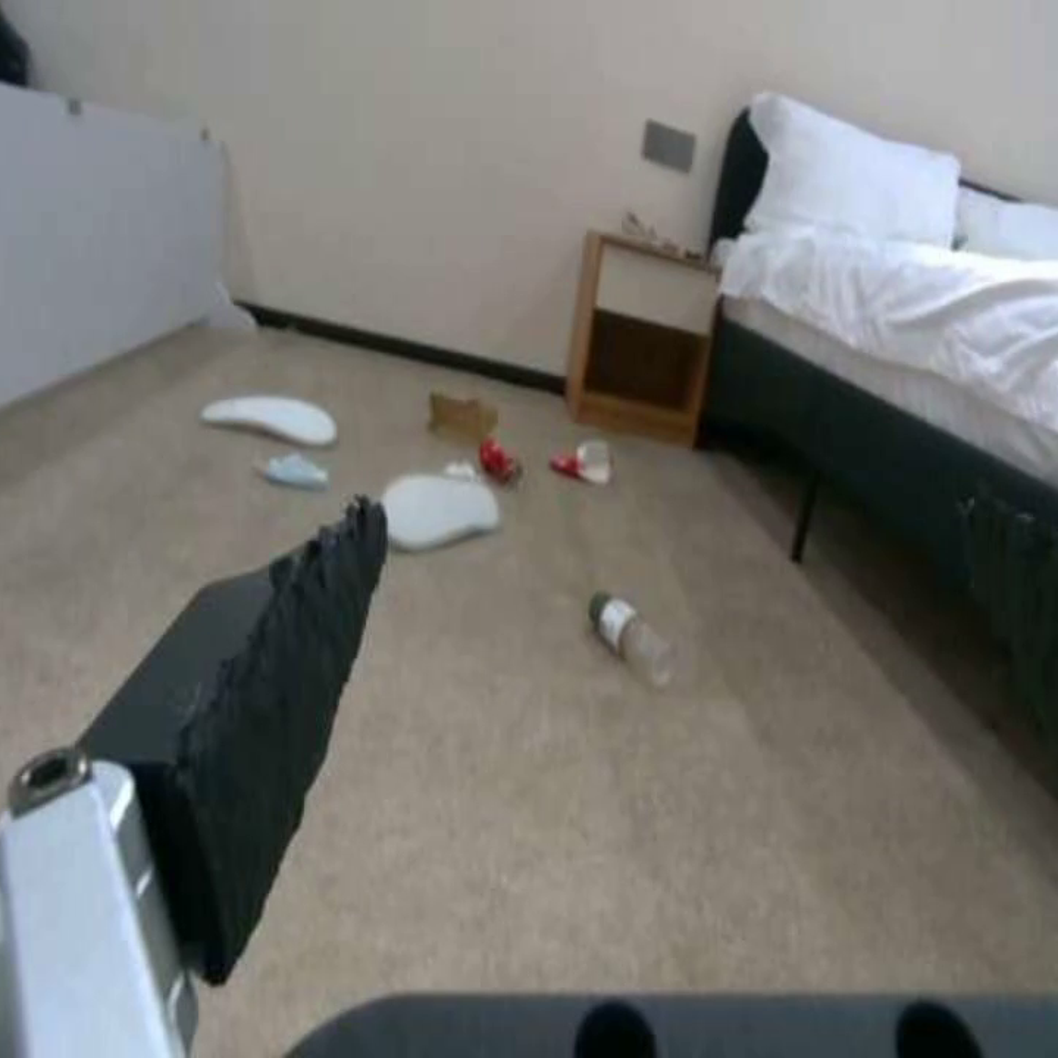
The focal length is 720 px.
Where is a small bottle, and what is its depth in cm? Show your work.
Position in the image: (614, 614)
Edge pixels: (592, 598), (671, 677)
Apparent size = √((671 - 592)² + (677 - 598)²) = 112 px
Physical size ≈ 16.5 cm
Depth = focal length × physical size / apparent size = 720 × 16.5 / 112 = 106.1 cm
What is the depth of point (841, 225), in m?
2.299
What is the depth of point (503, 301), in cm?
249.4
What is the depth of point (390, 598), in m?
1.094
